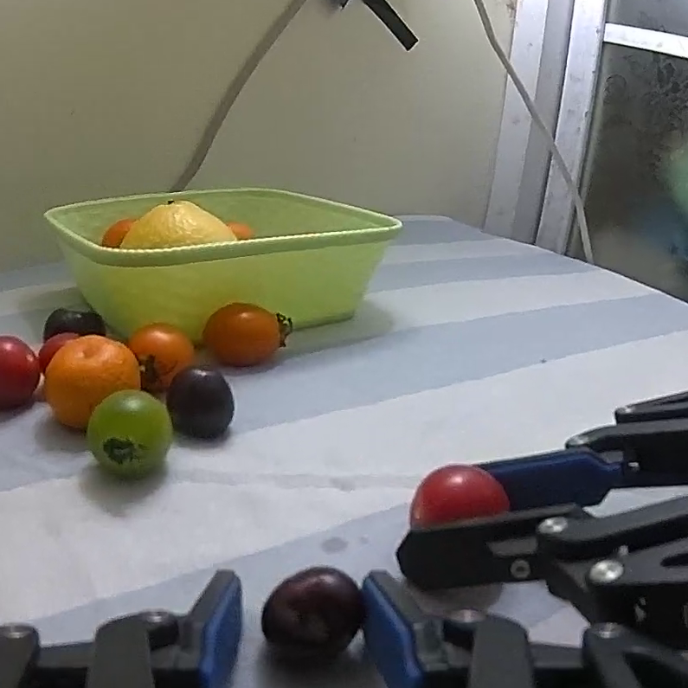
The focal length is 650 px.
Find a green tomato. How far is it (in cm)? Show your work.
Pixel: (130, 427)
Edge pixels: (113, 472), (145, 393)
Size in the image = sqrt((145 - 113)^2 + (472 - 393)^2) = 85 px
True size: about 2.9 cm
Depth = focal length * true size / size in the image = 650 * 2.9 / 85 = 22.2 cm
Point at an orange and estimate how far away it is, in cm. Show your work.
Pixel: (86, 369)
Edge pixels: (49, 405), (127, 348)
Size in the image = sqrt((127 - 49)^2 + (405 - 348)^2) = 97 px
True size: about 3.7 cm
Depth = focal length * true size / size in the image = 650 * 3.7 / 97 = 24.8 cm
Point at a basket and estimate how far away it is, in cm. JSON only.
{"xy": [307, 266], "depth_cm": 31.3}
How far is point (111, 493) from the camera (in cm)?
21.4
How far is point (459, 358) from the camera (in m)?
0.33
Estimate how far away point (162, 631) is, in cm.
11.0
